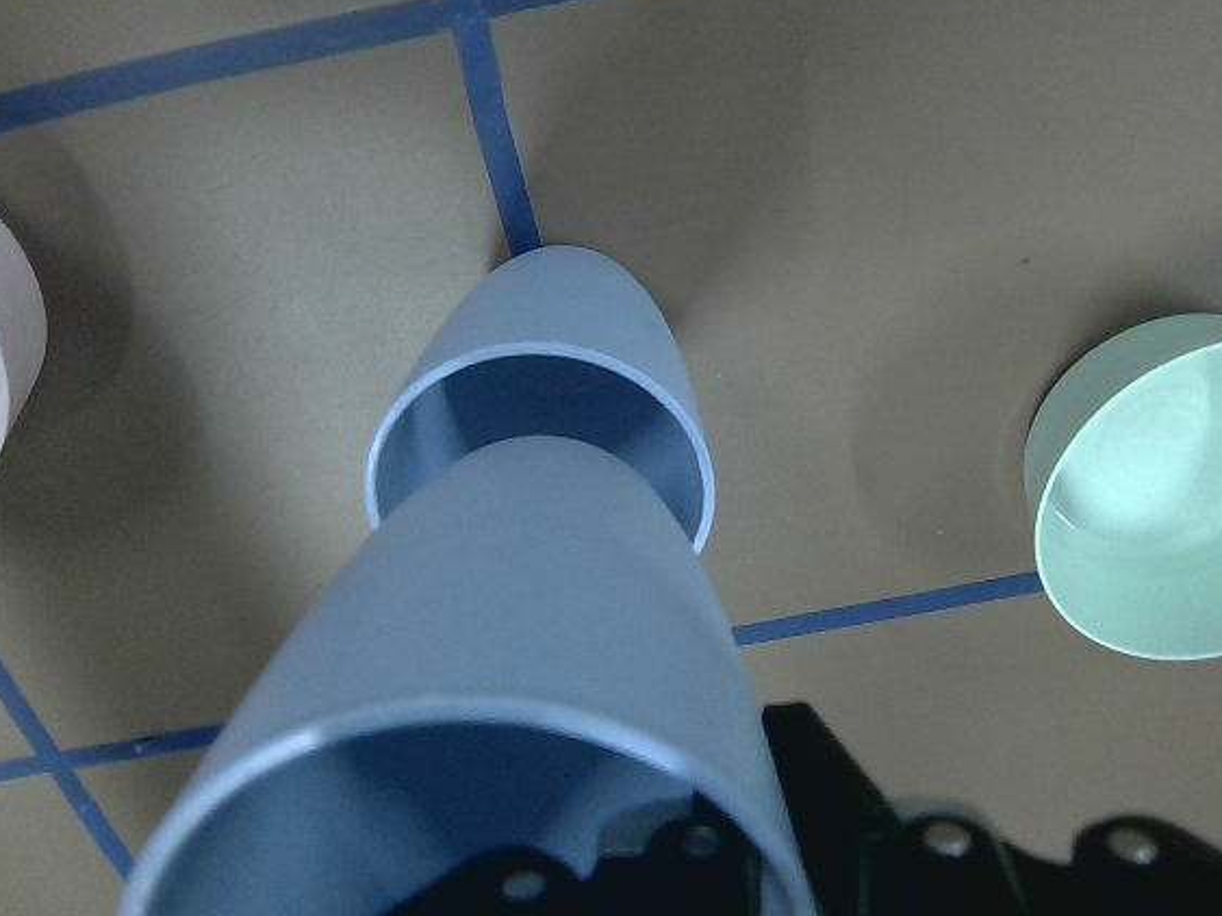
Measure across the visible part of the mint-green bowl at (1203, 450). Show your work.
Physical size ~ 11.5 cm
Edges: (1202, 315), (1202, 656)
Size in pixels = 656 - 315 = 341 px
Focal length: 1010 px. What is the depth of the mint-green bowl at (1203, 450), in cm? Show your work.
Distance = focal length * physical size / size in pixels = 1010 * 11.5 / 341 = 34.1 cm
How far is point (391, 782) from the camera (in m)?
0.173
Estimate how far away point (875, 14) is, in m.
0.281
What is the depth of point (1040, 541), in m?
0.313
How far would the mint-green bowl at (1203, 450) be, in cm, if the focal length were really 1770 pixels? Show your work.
Distance = focal length * physical size / size in pixels = 1770 * 11.5 / 341 = 59.7 cm
